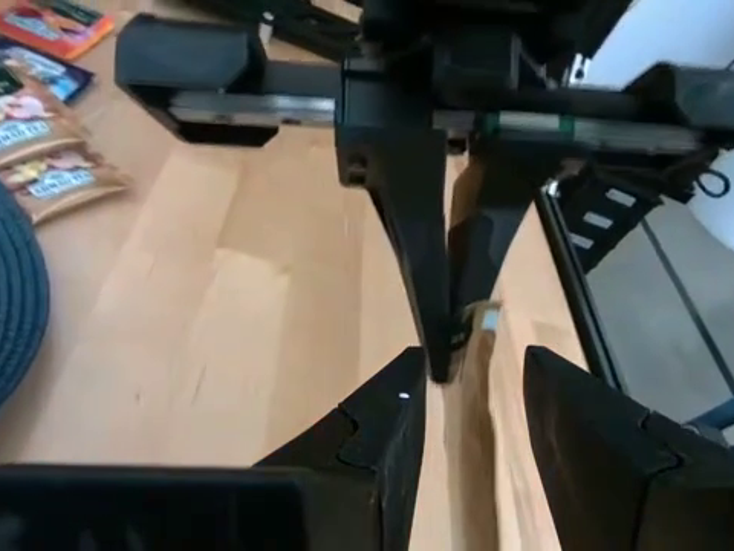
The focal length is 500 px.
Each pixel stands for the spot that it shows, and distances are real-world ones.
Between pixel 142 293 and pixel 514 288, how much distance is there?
0.891ft

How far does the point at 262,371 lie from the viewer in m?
0.28

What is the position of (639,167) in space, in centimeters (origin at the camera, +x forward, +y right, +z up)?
(16.7, 9.7, 3.8)

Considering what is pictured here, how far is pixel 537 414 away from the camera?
9.2cm

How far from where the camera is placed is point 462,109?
0.14 metres

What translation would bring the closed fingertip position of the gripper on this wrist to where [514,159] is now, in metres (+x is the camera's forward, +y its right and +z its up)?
(0.032, 0.021, 0.054)

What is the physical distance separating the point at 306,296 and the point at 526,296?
18.9cm

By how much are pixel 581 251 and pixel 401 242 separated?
65.9cm

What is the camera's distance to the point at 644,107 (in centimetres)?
14.2

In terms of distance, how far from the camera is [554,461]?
8.4 cm

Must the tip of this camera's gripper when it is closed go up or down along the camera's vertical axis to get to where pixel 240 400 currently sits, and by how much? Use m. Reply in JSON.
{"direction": "down", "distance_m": 0.044}

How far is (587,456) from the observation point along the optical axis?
7.2cm

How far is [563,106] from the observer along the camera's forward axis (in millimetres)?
144

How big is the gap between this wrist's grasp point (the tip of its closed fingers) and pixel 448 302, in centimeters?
4.5

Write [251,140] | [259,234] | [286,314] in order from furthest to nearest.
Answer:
[259,234]
[286,314]
[251,140]

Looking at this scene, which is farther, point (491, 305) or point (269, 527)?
point (491, 305)

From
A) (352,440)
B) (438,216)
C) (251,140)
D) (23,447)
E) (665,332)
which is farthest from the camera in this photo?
(665,332)

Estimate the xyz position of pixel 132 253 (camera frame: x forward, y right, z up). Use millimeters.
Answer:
(295, -132, 13)

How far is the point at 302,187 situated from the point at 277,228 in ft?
0.18

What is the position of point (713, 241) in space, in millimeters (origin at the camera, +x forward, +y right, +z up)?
(2716, 2042, 204)

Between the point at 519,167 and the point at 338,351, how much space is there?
187mm

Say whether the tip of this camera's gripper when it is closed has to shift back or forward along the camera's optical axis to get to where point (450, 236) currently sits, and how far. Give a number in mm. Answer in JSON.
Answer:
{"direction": "forward", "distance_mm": 61}

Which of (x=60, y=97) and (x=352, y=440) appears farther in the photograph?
(x=60, y=97)

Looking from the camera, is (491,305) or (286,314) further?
(286,314)

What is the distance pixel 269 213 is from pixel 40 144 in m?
0.14

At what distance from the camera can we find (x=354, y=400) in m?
0.08

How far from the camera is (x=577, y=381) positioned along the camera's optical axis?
0.269 feet
